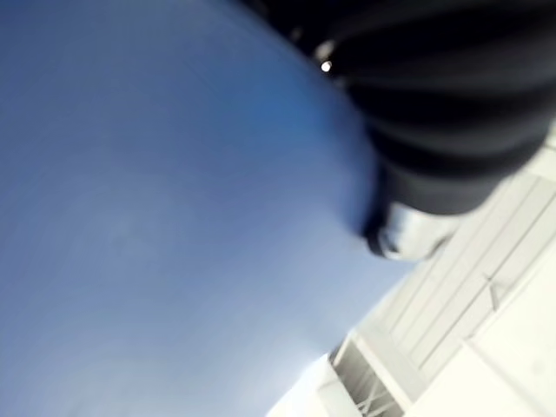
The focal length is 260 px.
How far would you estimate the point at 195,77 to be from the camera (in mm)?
57

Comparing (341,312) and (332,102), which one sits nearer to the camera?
(332,102)

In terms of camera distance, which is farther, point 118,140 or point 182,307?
point 182,307

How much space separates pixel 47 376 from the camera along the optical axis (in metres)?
0.070

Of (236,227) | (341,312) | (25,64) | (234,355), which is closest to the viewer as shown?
(25,64)

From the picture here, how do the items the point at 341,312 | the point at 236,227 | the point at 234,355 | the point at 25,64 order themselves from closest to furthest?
the point at 25,64 → the point at 236,227 → the point at 234,355 → the point at 341,312

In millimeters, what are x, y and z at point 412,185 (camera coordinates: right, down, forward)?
(31, -7, 64)

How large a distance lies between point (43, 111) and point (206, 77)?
0.032m

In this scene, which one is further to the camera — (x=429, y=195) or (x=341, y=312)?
(x=341, y=312)

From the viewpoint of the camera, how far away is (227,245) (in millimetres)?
75

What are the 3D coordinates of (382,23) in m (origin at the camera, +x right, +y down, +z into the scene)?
(0.015, -0.030, 0.040)

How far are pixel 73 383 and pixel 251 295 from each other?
0.057 meters

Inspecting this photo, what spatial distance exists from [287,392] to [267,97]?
6.41 inches

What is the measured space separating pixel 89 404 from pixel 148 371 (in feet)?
0.065

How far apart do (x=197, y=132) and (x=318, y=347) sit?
126mm

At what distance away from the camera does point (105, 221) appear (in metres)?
0.060

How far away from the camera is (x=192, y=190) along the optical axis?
6.2 cm

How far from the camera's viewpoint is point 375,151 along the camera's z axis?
0.222 ft

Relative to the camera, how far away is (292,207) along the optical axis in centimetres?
7.4

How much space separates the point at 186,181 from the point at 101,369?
6.5 cm

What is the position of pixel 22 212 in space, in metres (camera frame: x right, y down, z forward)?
(-0.053, -0.001, 0.053)

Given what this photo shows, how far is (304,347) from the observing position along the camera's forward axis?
0.132 meters

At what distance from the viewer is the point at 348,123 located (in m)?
0.063
